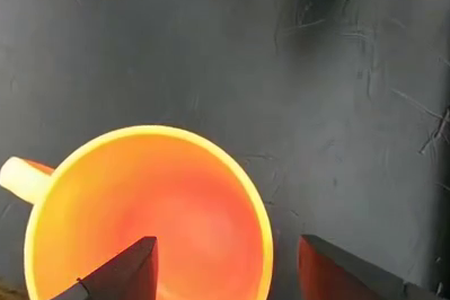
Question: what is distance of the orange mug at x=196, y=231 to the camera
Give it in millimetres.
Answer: 198 mm

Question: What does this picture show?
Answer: A bright orange and yellow mug sits on a scuffed dark grey surface, with two dark gripper fingers reaching in from the bottom edge.

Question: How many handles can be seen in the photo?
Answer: There is one handle.

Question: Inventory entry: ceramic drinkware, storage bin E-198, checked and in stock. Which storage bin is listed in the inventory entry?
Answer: Bin E-198

